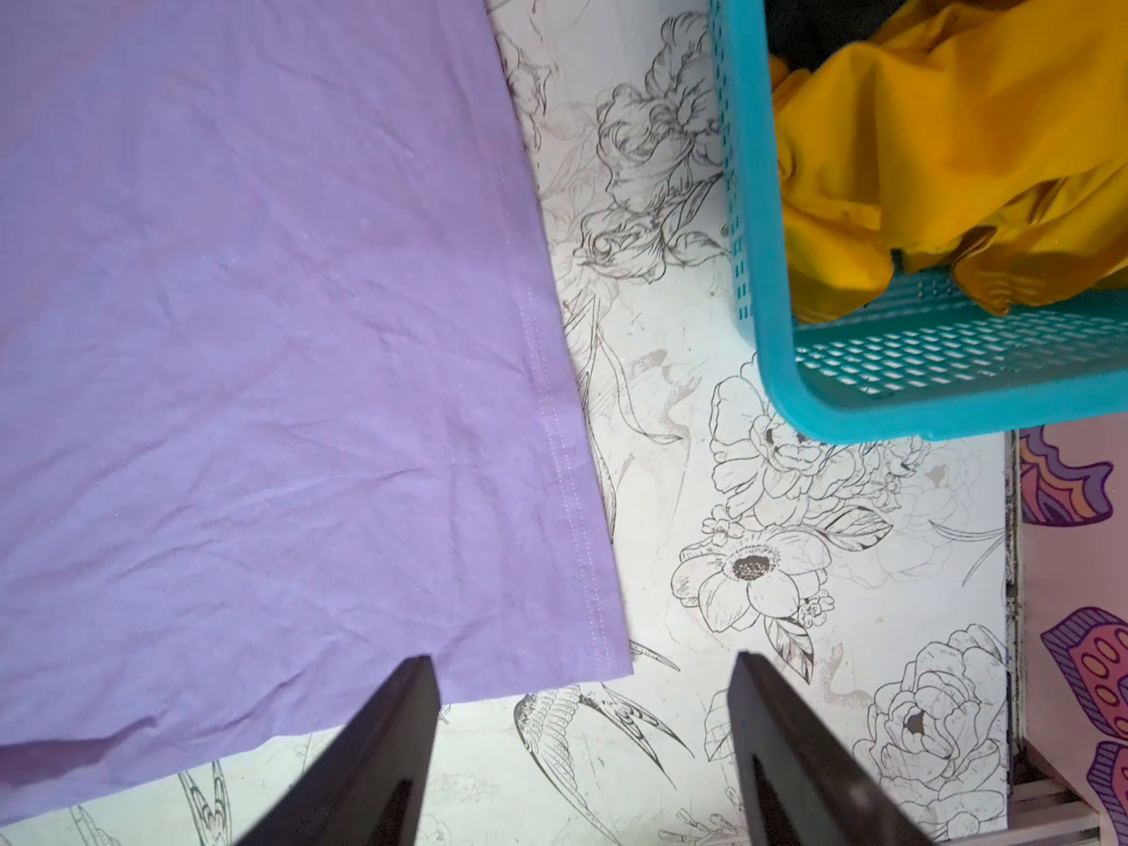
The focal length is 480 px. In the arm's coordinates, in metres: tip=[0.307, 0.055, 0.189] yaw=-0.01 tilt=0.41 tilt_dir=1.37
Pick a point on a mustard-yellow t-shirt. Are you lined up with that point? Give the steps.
Mustard-yellow t-shirt: pixel (981, 146)
Going straight down, the gripper lands at: (561, 489)
Error right in the picture ≈ 0.150 m
Error up in the picture ≈ 0.139 m
Picture right, in the arm's axes = (cos(yaw), sin(yaw)) = (cos(-0.01), sin(-0.01)) = (1.000, -0.010)
Picture up, in the arm's axes = (-sin(yaw), cos(yaw)) = (0.010, 1.000)
Move = error right × picture right + error up × picture up = 0.150 × (1.000, -0.010) + 0.139 × (0.010, 1.000) = (0.151, 0.138) m
New position = tip + move = (0.307, 0.055) + (0.151, 0.138) = (0.458, 0.193) m
Distance to move = √(0.151² + 0.138²) = 0.205 m
Lined up (within 0.02 m)? 0.205 ≥ 0.02, so no
